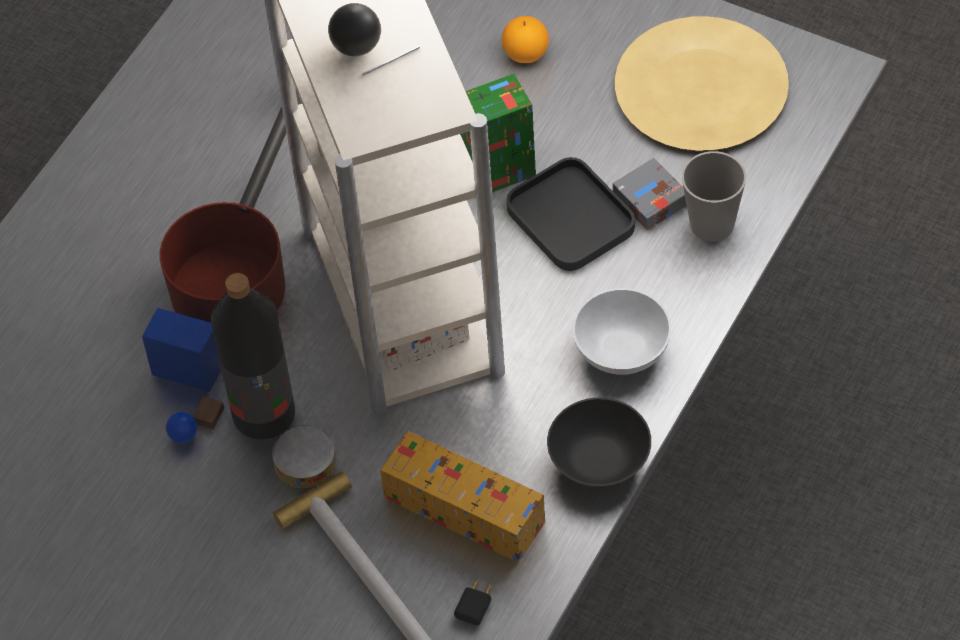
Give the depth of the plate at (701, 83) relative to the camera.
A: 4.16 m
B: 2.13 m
A
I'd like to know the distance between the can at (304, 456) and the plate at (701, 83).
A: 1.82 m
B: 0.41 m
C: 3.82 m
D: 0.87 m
D
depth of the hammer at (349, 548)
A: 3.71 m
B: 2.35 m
A
